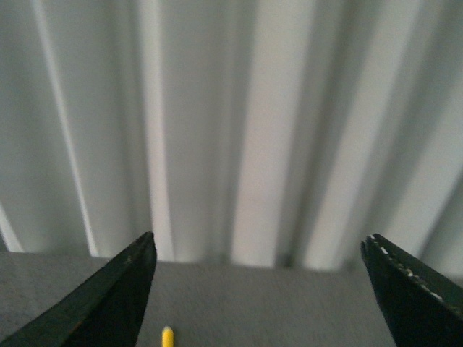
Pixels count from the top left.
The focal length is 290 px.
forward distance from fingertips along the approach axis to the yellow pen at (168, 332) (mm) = 198
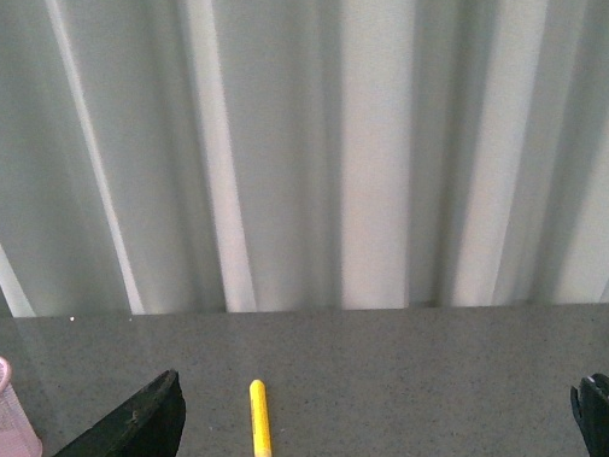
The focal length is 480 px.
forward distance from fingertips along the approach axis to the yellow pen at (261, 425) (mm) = 255
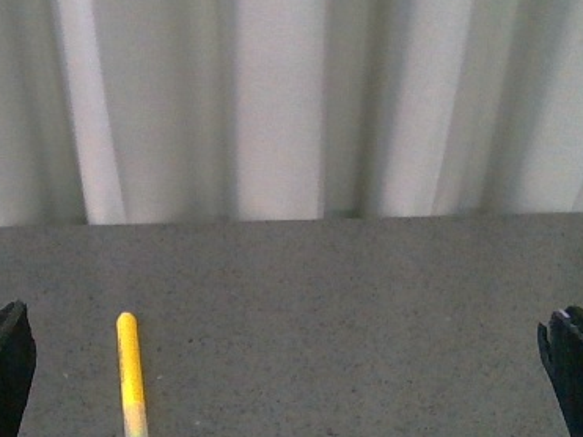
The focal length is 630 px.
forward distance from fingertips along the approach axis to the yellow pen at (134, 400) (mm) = 232
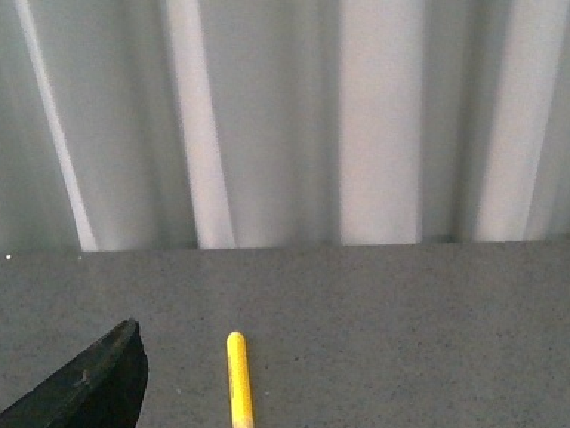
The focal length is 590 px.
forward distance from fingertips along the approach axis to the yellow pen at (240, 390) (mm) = 251
